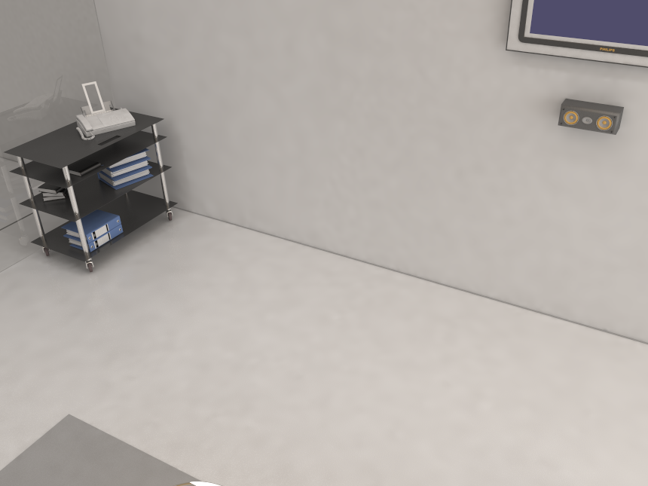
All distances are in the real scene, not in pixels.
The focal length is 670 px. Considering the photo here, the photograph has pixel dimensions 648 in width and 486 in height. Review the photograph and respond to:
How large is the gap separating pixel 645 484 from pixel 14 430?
3.20 meters

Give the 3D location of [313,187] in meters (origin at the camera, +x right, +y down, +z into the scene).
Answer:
(-0.08, -0.40, 4.79)

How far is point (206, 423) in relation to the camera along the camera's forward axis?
3576 mm

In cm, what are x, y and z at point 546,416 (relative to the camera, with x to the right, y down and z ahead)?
(119, 92, 354)

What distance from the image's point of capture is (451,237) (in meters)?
4.38

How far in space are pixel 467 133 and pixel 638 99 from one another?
96 cm

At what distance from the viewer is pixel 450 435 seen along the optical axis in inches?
136

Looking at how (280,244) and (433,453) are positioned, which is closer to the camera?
(433,453)

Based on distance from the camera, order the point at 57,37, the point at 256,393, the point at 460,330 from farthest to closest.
the point at 57,37, the point at 460,330, the point at 256,393

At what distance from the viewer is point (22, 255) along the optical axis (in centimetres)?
502

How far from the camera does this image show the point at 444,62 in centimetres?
384

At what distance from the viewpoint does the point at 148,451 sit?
3.43 metres

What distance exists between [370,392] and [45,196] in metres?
2.76

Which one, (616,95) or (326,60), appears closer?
(616,95)

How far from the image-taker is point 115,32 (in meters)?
5.08

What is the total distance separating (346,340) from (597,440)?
1.51 metres

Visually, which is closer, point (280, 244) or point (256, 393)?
point (256, 393)

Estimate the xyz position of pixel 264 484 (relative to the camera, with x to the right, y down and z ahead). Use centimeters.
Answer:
(-28, 117, 323)

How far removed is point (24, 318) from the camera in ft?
14.5

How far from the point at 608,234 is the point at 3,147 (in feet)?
13.1

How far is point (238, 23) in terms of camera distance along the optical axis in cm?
446

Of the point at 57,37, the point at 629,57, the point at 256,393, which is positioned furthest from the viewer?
the point at 57,37

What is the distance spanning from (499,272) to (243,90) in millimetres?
2163
